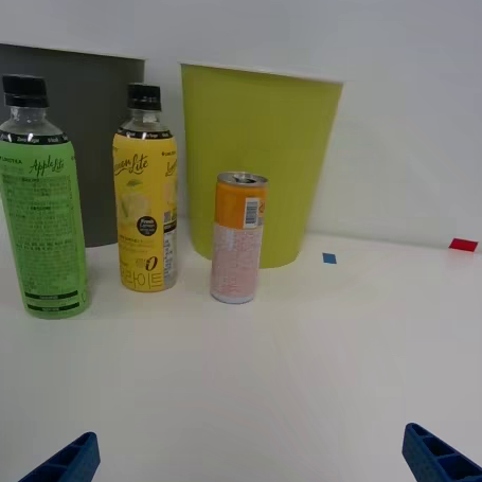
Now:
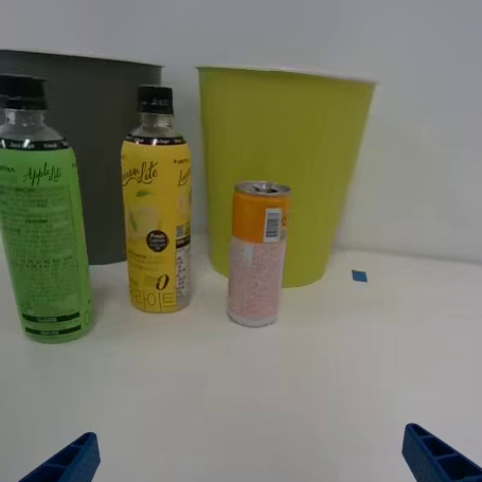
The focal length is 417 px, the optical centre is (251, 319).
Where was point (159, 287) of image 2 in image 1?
[148, 268]
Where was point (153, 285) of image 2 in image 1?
[142, 266]
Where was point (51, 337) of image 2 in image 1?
[51, 313]
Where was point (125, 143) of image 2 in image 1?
[117, 136]
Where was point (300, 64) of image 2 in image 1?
[275, 59]
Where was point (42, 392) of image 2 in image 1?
[49, 361]
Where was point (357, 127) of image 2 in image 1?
[327, 123]
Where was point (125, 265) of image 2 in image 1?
[116, 247]
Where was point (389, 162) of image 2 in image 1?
[357, 153]
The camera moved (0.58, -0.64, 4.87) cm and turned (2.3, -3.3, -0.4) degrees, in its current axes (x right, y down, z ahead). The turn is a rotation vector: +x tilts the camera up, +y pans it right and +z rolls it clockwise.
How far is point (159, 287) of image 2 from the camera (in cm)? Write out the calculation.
Match in image 1: (148, 268)
Lens distortion: small
Without the rotation = (148, 268) rotated by (-2.3, 3.3, 0.4) degrees = (174, 285)
Parallax in x = 174 - 159 = 15 px
Pixels from centre = 174 - 251 = -77 px
Depth = (focal length * move right - pixels from centre * move ahead) / parallax = (417 * 0.58 - (-77) * 4.87) / 15 = (241.86 - (-374.99)) / 15 = 616.85 / 15 = 41.1 cm
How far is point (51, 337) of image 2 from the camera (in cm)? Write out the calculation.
Match in image 1: (51, 313)
Lens distortion: small
Without the rotation = (51, 313) rotated by (-2.3, 3.3, 0.4) degrees = (80, 328)
Parallax in x = 80 - 51 = 29 px
Pixels from centre = 80 - 251 = -171 px
Depth = (focal length * move right - pixels from centre * move ahead) / parallax = (417 * 0.58 - (-171) * 4.87) / 29 = (241.86 - (-832.77)) / 29 = 1074.63 / 29 = 37.1 cm
